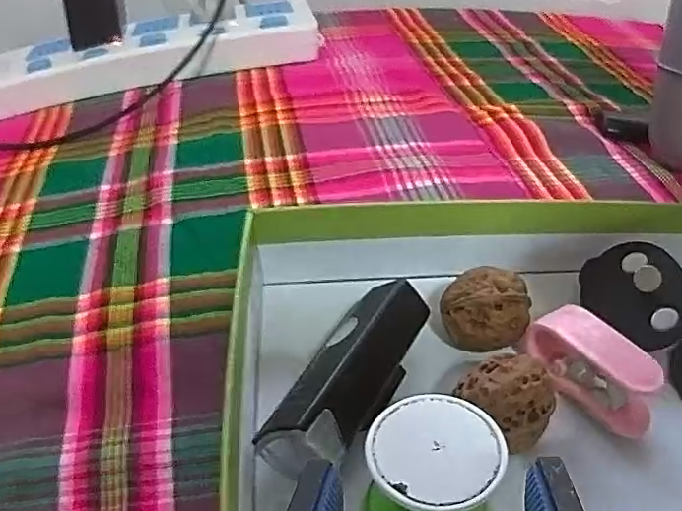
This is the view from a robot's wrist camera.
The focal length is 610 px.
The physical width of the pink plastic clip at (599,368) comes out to 2.6 cm.
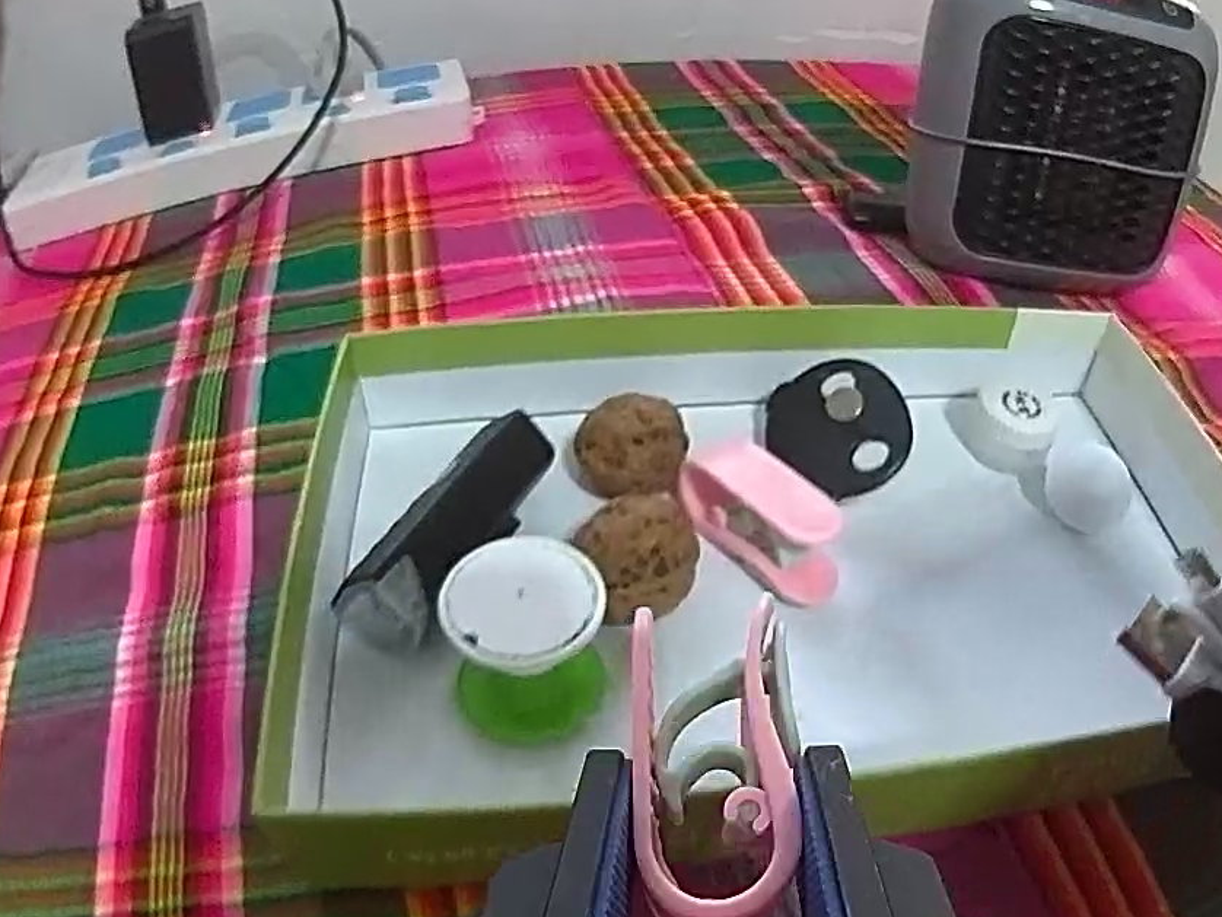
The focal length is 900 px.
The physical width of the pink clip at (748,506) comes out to 2.7 cm.
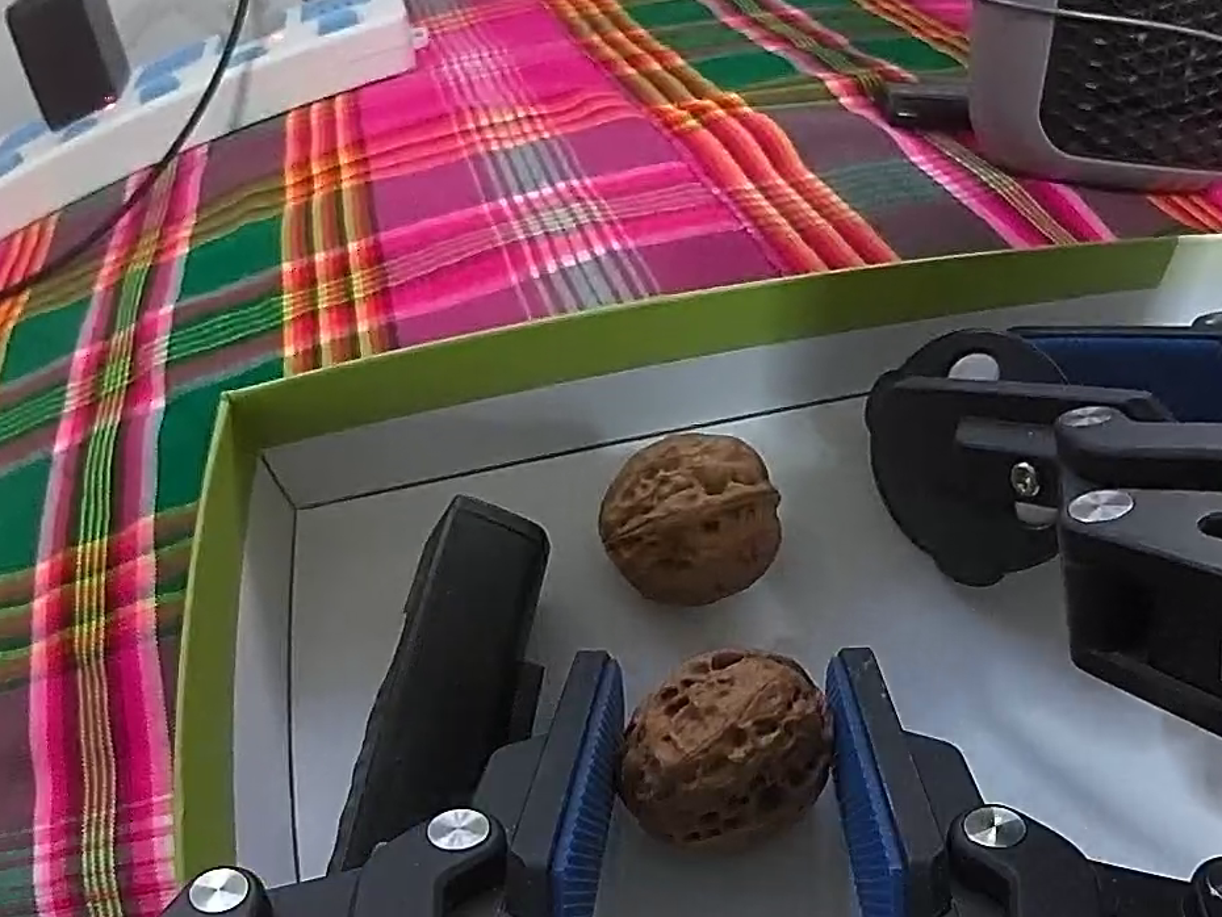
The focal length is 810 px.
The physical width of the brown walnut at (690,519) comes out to 2.9 cm.
